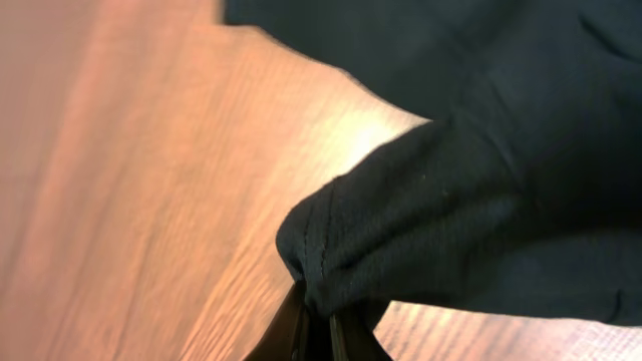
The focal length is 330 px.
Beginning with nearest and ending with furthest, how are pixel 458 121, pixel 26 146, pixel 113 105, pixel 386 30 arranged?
pixel 458 121 → pixel 386 30 → pixel 113 105 → pixel 26 146

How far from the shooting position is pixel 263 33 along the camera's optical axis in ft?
1.096

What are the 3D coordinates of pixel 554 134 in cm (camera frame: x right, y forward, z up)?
(15.6, 21.2, 2.9)

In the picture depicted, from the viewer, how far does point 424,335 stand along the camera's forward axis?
0.890 ft

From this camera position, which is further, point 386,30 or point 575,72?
point 386,30

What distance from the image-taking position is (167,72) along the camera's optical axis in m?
0.392

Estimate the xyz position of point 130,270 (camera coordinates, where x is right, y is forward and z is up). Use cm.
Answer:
(-24.6, 42.5, -12.0)

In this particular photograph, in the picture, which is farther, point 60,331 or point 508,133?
point 60,331

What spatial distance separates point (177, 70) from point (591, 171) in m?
0.405

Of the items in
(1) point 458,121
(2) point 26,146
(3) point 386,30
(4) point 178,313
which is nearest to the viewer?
(1) point 458,121

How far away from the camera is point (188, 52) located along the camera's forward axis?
0.378 m

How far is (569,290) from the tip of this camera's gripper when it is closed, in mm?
194

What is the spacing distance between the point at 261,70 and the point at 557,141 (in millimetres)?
263

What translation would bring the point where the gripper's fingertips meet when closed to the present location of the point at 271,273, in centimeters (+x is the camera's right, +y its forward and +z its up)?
(-4.8, 23.9, -6.2)

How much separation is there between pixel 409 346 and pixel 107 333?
16.22 inches

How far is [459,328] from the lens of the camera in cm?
26.0

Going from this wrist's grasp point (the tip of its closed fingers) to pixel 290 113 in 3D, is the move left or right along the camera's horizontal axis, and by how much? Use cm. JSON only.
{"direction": "left", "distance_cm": 2.7}

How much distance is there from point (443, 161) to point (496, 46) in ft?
0.304

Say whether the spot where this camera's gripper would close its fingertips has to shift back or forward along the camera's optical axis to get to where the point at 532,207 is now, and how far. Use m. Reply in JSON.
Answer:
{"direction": "forward", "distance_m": 0.119}

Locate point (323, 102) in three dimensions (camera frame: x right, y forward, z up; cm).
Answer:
(0.5, 30.7, 7.2)

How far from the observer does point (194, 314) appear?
0.379 metres

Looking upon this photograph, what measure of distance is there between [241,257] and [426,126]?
9.03 inches

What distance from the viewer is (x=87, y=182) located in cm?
46.0

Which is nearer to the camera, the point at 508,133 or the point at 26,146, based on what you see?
the point at 508,133

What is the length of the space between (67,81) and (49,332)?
388mm

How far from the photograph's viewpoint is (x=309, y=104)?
0.313 m

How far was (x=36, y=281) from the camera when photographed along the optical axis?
519 mm
